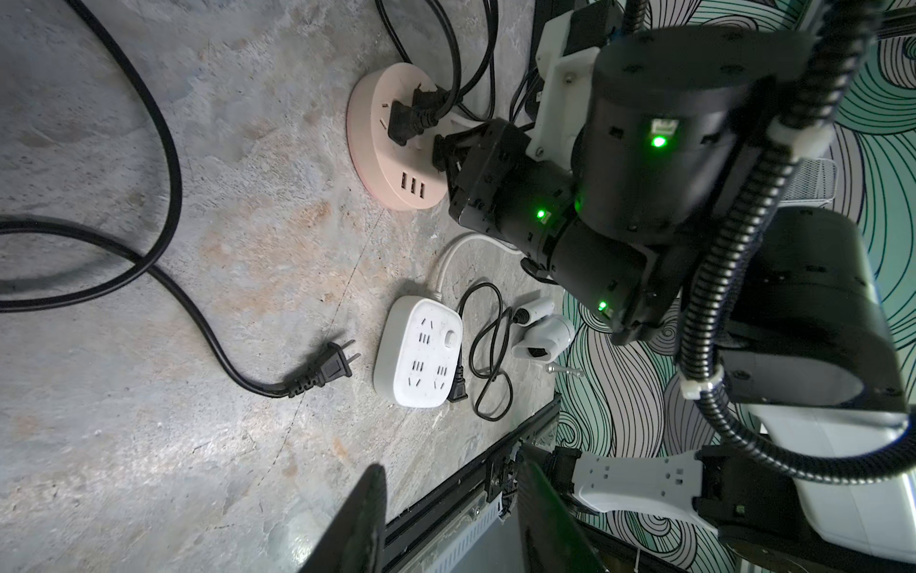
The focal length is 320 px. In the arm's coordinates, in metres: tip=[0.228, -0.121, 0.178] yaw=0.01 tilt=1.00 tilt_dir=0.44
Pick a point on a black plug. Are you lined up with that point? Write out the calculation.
Black plug: pixel (332, 365)
Going straight down, the gripper lands at: (225, 365)
Offset right in the picture ≈ 0.067 m
Offset up in the picture ≈ -0.018 m
Picture right, in the arm's axes = (cos(yaw), sin(yaw)) = (cos(0.01), sin(0.01)) = (1.000, 0.010)
Picture up, in the arm's axes = (-sin(yaw), cos(yaw)) = (-0.010, 1.000)
Move = offset right * picture right + offset up * picture up = 0.067 * (1.000, 0.010) + (-0.018) * (-0.010, 1.000) = (0.067, -0.017) m
New position = tip + move = (0.228, -0.121) + (0.067, -0.017) = (0.295, -0.138) m
Length of the move = sqrt(0.067^2 + (-0.017)^2) = 0.069 m
Lined up (within 0.02 m)? 0.069 >= 0.02, so no
